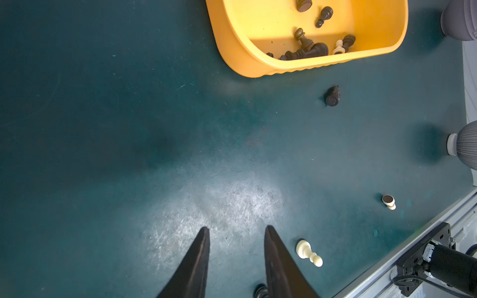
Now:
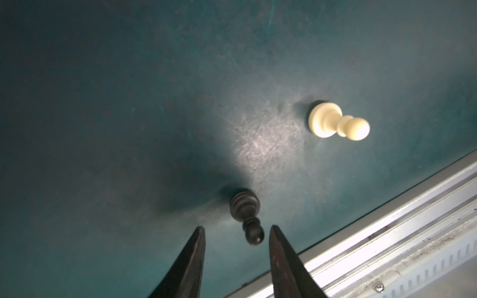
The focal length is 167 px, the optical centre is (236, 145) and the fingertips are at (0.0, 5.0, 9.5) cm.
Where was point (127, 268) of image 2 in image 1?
out of view
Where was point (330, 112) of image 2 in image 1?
[306, 247]
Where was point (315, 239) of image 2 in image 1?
out of view
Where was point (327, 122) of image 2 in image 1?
[305, 252]
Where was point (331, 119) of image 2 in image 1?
[307, 251]
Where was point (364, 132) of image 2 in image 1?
[320, 264]
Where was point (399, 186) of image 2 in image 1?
[336, 287]
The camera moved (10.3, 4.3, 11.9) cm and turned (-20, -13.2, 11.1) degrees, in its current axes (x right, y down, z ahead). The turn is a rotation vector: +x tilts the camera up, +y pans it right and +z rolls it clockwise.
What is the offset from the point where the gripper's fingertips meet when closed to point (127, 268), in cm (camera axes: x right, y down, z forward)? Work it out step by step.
Match in image 1: out of view, so can't triangulate
Depth ≈ 11.4 cm
Right of the camera ≈ -7.5 cm
Down from the camera ≈ 7.9 cm
Offset = (right, down, depth) - fingertips = (-7.5, 7.9, 11.4) - (0.0, 5.0, 9.5) = (-7.5, 2.9, 1.9) cm
If I closed now, would that point be between the fingertips? no
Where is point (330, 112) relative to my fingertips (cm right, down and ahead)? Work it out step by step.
Match in image 1: (306, 247)
Lens distortion: small, but non-square pixels can throw off triangulation
Depth ≈ 10.0 cm
Right of the camera = (x - centre x) * depth / focal length = (330 - 236) * 10.0 / 167 = 5.6 cm
Down from the camera = (y - centre y) * depth / focal length = (112 - 145) * 10.0 / 167 = -2.0 cm
Offset = (right, down, depth) - fingertips = (5.6, -2.0, 10.0) - (0.0, 5.0, 9.5) = (5.6, -7.0, 0.5) cm
If I closed now, would that point be between the fingertips? no
